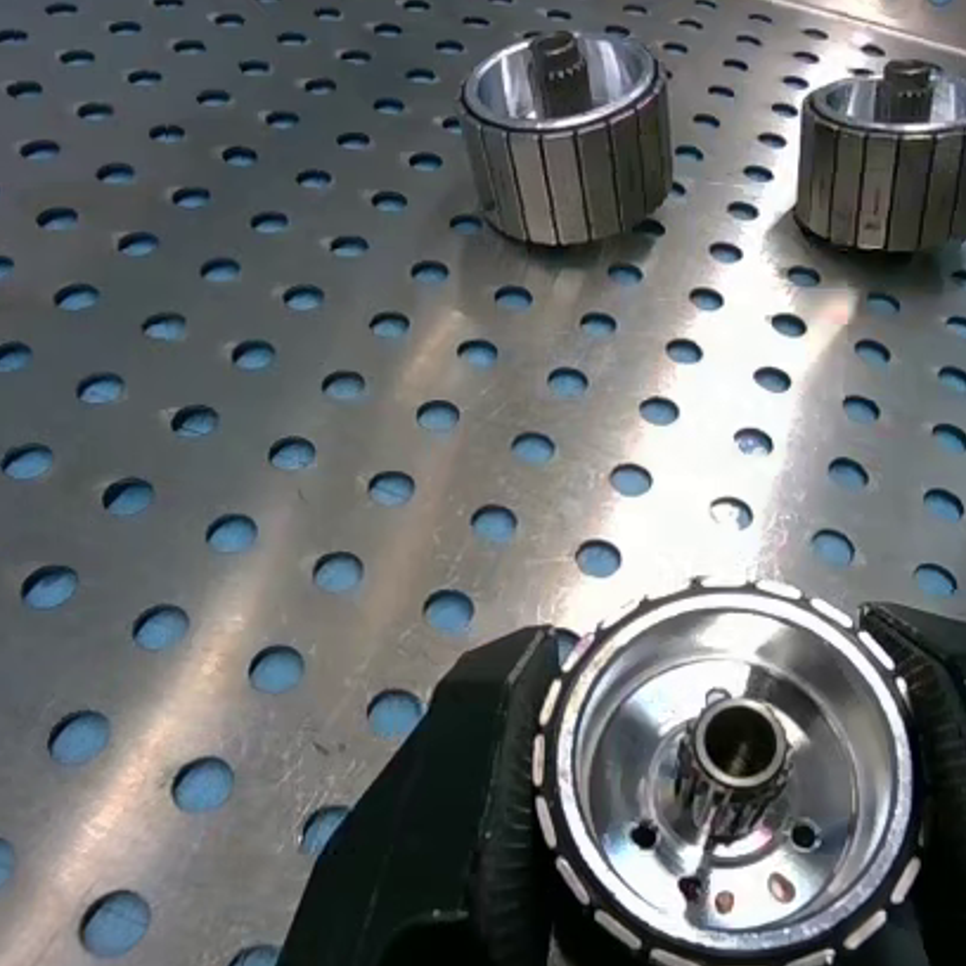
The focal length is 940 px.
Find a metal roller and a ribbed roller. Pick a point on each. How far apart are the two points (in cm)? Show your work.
Metal roller: pixel (564, 110), depth ≈ 17.6 cm
Ribbed roller: pixel (900, 140), depth ≈ 16.9 cm
Gap across the image ≈ 6.2 cm
Depth gap = 17.6 - 16.9 = 0.7 cm
Straight-line distance = sqrt(gap across the image^2 + depth gap^2) = sqrt(6.2^2 + 0.7^2) = 6.2 cm
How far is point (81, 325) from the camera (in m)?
0.154
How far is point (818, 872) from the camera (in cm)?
9.0
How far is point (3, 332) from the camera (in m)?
0.151
